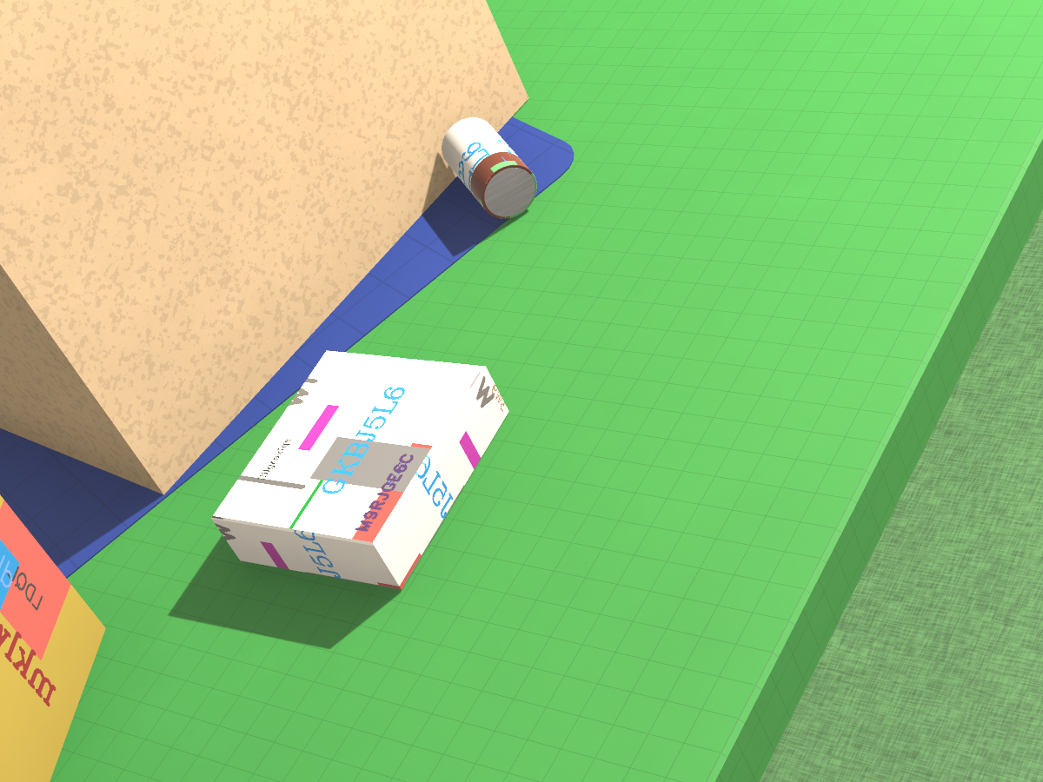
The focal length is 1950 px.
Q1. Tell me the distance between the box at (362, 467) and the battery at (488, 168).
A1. Approximately 17.3 cm

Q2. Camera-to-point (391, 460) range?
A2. Approximately 72.5 cm

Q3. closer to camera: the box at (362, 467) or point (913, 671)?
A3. The box at (362, 467)

